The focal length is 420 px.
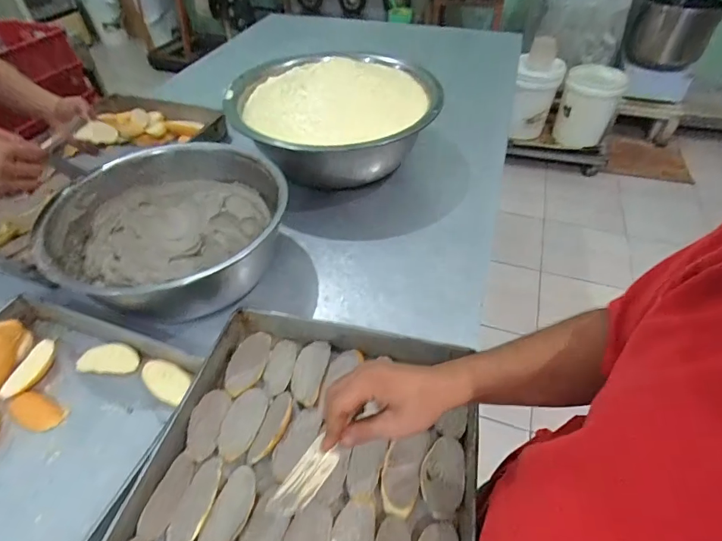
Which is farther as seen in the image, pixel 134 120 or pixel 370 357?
pixel 134 120

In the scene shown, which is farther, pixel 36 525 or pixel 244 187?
pixel 244 187

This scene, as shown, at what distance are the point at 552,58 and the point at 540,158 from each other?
47.7 centimetres

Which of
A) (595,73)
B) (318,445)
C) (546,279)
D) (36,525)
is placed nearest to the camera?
(318,445)

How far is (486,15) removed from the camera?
2432mm

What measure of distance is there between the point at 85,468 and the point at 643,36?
8.921 feet

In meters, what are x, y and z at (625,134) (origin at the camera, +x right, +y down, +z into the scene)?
(1.406, -0.727, 2.221)

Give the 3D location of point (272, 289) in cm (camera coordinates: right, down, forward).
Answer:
(-15.4, 3.4, 72.8)

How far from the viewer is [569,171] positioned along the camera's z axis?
221.2 centimetres

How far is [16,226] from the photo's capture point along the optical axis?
2.699 ft

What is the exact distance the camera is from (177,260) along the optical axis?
717 millimetres

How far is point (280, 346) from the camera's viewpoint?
620 mm

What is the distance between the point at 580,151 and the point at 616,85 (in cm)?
37.1

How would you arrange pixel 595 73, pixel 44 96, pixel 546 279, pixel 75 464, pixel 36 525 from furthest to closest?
pixel 595 73
pixel 546 279
pixel 44 96
pixel 75 464
pixel 36 525

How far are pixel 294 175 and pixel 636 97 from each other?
216.0 centimetres

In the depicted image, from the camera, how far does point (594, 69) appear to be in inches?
82.67

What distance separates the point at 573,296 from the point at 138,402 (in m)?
1.63

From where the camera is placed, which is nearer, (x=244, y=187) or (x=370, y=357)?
(x=370, y=357)

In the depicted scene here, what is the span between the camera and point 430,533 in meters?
0.46

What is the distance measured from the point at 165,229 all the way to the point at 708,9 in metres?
2.69

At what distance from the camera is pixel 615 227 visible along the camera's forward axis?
78.17 inches

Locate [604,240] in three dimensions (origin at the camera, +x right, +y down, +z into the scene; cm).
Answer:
(115.1, -14.2, 197.4)

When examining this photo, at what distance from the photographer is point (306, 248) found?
0.81 meters
